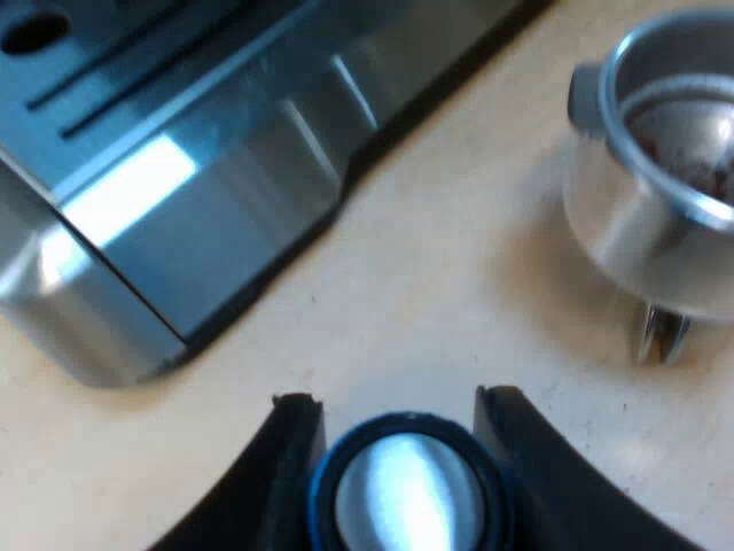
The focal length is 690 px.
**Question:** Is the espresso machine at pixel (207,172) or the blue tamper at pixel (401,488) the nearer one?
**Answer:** the blue tamper

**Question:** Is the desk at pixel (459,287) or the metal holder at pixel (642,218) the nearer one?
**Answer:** the metal holder

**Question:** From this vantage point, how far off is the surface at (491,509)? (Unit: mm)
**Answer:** 87 mm

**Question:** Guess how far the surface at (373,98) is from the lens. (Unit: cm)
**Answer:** 18 cm

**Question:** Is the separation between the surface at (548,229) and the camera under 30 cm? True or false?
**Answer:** true

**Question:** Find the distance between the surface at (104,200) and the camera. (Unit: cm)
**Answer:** 15 cm

